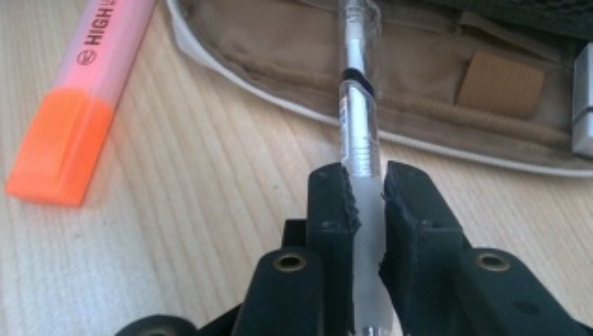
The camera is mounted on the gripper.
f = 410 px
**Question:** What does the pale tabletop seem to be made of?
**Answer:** Wood or wood-look laminate

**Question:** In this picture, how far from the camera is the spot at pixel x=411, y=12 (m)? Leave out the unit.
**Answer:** 0.160

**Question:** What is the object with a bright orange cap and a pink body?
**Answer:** It is a highlighter.

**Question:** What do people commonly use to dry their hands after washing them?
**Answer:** A towel

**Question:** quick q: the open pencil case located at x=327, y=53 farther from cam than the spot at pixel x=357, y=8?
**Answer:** Yes.

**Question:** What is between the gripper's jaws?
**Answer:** A clear pen

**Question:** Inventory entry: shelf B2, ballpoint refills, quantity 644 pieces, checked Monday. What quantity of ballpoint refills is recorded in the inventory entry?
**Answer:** The entry records 644 pieces.

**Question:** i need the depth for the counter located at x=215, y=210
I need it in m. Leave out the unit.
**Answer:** 0.147

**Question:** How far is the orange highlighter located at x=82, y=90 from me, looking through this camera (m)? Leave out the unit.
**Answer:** 0.158

